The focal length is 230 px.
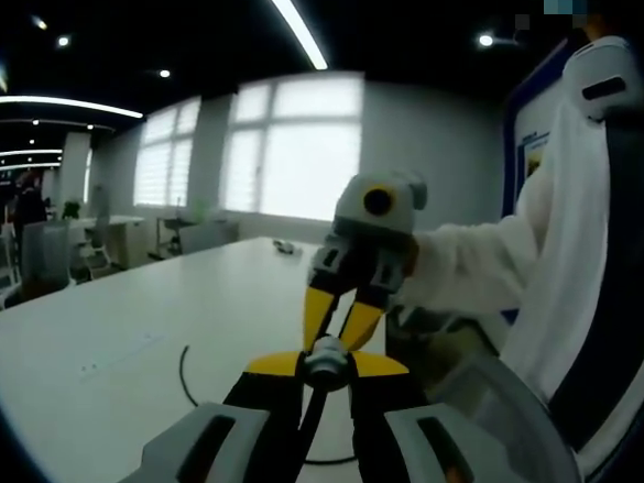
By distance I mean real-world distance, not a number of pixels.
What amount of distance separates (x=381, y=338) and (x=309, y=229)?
2032mm

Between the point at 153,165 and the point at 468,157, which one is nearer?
the point at 468,157

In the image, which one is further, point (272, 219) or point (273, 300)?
point (272, 219)

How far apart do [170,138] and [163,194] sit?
925 mm

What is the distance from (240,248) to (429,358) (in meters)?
1.803

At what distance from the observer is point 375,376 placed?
0.078m

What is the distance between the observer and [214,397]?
34.5cm

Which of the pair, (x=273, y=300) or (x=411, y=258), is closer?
(x=411, y=258)

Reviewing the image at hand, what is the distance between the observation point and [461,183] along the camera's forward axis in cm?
209.9

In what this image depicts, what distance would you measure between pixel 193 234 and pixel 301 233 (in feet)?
4.435

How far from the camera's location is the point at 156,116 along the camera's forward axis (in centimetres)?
294.4

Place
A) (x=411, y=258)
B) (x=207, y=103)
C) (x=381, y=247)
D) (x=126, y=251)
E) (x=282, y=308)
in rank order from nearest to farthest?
1. (x=381, y=247)
2. (x=411, y=258)
3. (x=282, y=308)
4. (x=126, y=251)
5. (x=207, y=103)

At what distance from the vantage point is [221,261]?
1249 millimetres

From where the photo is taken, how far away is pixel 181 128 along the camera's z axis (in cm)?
284.1

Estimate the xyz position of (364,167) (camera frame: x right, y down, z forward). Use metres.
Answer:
(0.448, -0.776, 2.344)

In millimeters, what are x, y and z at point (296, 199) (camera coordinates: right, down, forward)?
(-285, -471, 2594)

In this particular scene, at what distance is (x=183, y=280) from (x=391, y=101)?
2.522m

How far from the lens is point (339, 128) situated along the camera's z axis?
2.354m

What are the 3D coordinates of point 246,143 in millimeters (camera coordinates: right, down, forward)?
(-949, -1228, 2638)

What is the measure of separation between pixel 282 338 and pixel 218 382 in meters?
0.242

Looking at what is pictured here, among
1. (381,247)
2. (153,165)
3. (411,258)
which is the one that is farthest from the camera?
(153,165)

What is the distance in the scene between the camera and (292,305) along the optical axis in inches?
32.67

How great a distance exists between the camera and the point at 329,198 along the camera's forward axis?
250.2cm
